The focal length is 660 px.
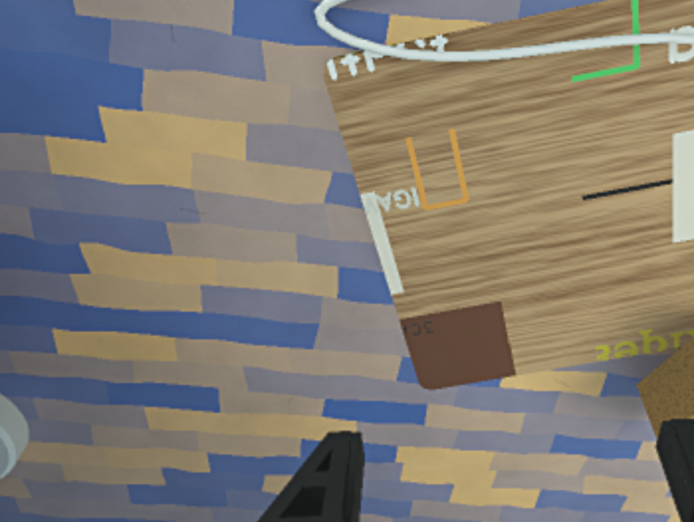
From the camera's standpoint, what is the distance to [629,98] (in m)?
0.32

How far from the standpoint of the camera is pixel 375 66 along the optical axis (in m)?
0.33

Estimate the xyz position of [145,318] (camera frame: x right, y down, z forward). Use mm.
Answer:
(-119, 36, 429)

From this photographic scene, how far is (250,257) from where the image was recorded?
397 millimetres

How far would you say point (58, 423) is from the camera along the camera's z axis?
1.602ft

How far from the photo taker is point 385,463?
1.607ft

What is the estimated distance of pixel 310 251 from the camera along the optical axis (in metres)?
0.39

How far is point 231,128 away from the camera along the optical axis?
353 millimetres

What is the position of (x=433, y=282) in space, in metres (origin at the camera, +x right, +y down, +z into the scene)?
(0.052, 0.013, 0.394)

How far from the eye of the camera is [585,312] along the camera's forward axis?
0.40 meters

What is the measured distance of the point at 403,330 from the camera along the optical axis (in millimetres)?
417

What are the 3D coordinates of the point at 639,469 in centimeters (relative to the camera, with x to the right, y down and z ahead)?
(22.3, 16.0, 47.5)
